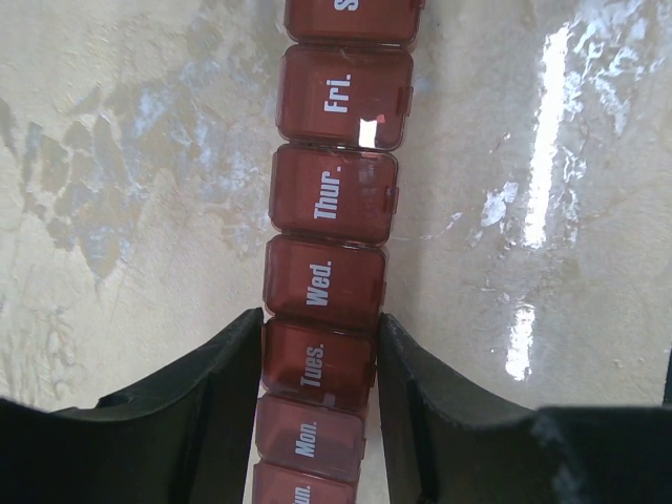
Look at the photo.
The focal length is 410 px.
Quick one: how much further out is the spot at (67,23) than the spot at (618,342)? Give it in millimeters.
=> 40 millimeters.
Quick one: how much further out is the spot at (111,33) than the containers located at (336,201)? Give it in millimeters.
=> 75 millimeters.
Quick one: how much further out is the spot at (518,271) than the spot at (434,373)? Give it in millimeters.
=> 81 millimeters.
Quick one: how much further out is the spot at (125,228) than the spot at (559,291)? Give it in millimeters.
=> 41 millimeters.
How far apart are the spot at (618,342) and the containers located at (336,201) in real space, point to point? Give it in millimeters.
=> 132 millimeters.
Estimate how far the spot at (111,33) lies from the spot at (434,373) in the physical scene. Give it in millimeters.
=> 221 millimeters.
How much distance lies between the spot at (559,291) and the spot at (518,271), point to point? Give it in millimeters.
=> 18 millimeters.
